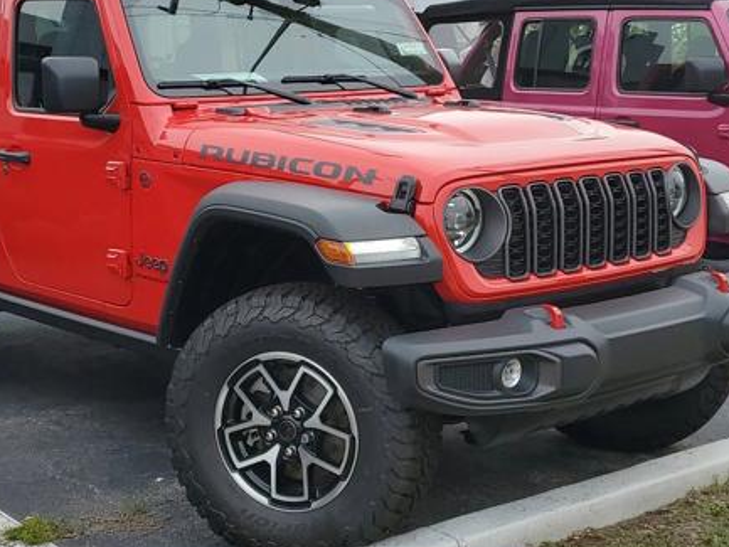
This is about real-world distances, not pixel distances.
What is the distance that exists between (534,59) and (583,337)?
189 inches

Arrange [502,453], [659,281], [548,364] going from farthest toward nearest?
[502,453], [659,281], [548,364]

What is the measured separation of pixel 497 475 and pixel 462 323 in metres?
1.21

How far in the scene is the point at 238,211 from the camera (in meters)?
3.60

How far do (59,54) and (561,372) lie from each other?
253 centimetres

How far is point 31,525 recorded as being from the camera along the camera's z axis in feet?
12.9

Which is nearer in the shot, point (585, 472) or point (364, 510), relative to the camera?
point (364, 510)

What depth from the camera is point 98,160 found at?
4.36 metres

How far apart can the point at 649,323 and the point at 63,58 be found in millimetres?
2271

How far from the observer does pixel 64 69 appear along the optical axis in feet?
13.4

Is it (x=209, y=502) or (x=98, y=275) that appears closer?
(x=209, y=502)

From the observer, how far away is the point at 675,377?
3772 mm

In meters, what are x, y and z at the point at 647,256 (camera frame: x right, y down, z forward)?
(0.94, -0.06, 3.94)

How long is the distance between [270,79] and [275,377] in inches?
57.1

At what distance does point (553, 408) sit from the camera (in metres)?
3.36

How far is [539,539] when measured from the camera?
3740 millimetres

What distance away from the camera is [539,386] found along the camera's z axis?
334 centimetres

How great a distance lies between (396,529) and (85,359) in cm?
327

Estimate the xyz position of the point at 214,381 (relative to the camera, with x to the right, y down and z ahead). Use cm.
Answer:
(-47, 34, 367)

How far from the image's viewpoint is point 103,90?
14.3 ft

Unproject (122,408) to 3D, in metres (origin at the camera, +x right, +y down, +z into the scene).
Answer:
(-1.14, 0.63, 5.44)

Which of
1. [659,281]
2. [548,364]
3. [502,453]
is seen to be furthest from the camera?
[502,453]

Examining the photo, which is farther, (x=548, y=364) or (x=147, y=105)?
(x=147, y=105)
